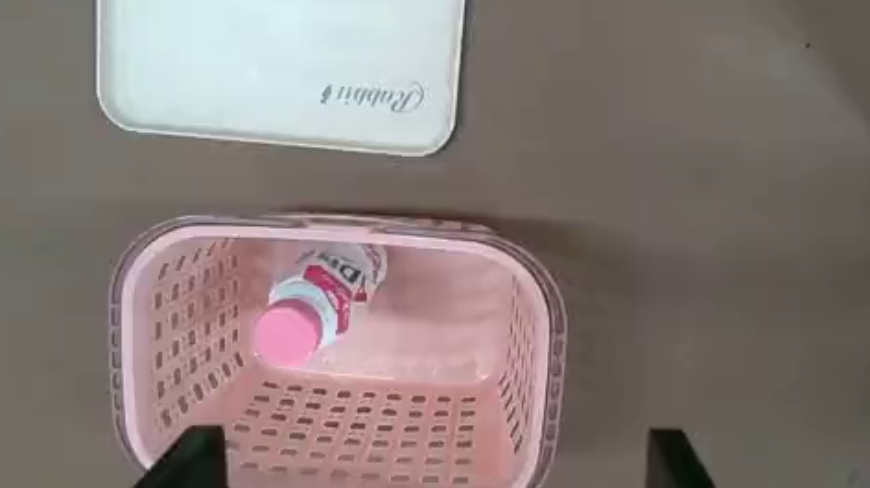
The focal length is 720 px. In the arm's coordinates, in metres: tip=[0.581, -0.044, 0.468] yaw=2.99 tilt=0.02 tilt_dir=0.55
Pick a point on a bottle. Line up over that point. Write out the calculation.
Bottle: pixel (314, 302)
Going straight down, the gripper lands at: (487, 189)
Offset right in the picture ≈ -0.106 m
Offset up in the picture ≈ -0.051 m
Picture right, in the arm's axes = (cos(yaw), sin(yaw)) = (cos(2.99), sin(2.99)) = (-0.989, 0.151)
Picture up, in the arm's axes = (-sin(yaw), cos(yaw)) = (-0.151, -0.989)
Move = offset right × picture right + offset up × picture up = -0.106 × (-0.989, 0.151) + (-0.051) × (-0.151, -0.989) = (0.113, 0.034) m
Goal = tip + move = (0.581, -0.044) + (0.113, 0.034) = (0.694, -0.010) m
Length of the move = √(0.113² + 0.034²) = 0.118 m
Lined up already (within 0.02 m)? 0.118 ≥ 0.02, so no
